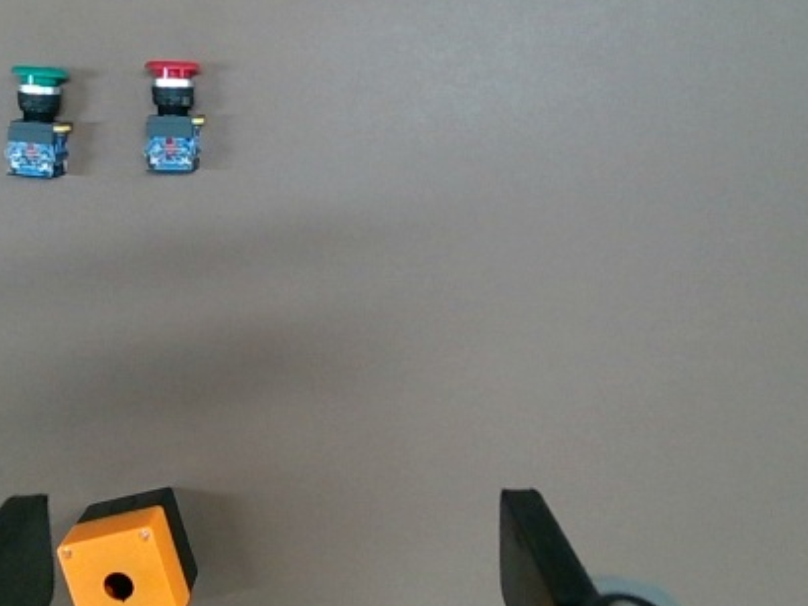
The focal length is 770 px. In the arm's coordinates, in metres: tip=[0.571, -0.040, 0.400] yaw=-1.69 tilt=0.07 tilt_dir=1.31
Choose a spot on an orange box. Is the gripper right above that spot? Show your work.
Orange box: pixel (127, 559)
Spot straight below the gripper: (347, 250)
Gap right in the picture: about -0.157 m
Gap up in the picture: about -0.213 m
Picture right, in the arm's axes = (cos(yaw), sin(yaw)) = (cos(-1.69), sin(-1.69)) = (-0.119, -0.993)
Picture up, in the arm's axes = (-sin(yaw), cos(yaw)) = (0.993, -0.119)
Move = gap right * picture right + gap up * picture up = -0.157 * (-0.119, -0.993) + (-0.213) * (0.993, -0.119) = (-0.193, 0.181) m
Goal = tip + move = (0.571, -0.040) + (-0.193, 0.181) = (0.378, 0.141) m
Length of the move = sqrt((-0.193)^2 + 0.181^2) = 0.265 m
Lined up (within 0.02 m)? 0.265 >= 0.02, so no
